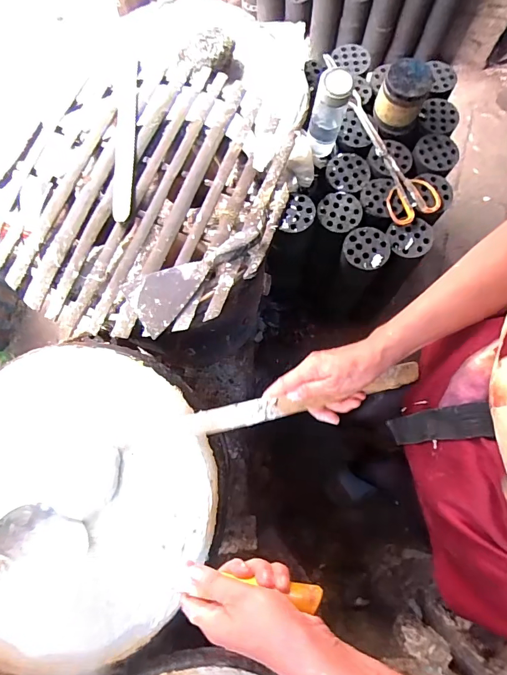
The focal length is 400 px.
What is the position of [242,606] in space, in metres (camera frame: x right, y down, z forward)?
(-0.009, 0.227, 0.339)

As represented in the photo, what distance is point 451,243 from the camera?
1.488m

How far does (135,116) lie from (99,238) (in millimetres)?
242

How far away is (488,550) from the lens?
330 mm

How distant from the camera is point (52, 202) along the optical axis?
2.165ft

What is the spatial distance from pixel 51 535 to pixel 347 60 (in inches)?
48.34

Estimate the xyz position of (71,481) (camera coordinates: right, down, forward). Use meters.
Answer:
(-0.222, 0.176, 0.492)

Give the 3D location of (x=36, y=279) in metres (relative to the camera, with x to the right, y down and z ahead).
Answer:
(-0.335, -0.090, 0.620)

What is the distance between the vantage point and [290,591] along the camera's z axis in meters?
0.361

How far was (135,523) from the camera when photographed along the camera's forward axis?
0.487 metres

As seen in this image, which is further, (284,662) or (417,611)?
(417,611)

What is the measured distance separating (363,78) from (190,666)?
1.241m

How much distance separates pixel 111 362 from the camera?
1.780ft

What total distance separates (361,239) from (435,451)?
0.591m

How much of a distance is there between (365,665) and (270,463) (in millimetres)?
1008

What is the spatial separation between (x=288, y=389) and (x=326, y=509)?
91.9cm

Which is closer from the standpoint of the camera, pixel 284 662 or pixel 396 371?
pixel 284 662

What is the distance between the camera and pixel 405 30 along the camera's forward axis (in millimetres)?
1661

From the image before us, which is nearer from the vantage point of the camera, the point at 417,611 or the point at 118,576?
the point at 118,576

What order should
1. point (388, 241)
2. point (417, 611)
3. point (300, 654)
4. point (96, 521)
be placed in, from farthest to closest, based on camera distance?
1. point (417, 611)
2. point (388, 241)
3. point (96, 521)
4. point (300, 654)

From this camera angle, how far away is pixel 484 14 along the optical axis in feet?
5.332

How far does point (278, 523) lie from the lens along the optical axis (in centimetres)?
124.1

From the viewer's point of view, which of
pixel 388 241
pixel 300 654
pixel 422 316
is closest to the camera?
pixel 300 654
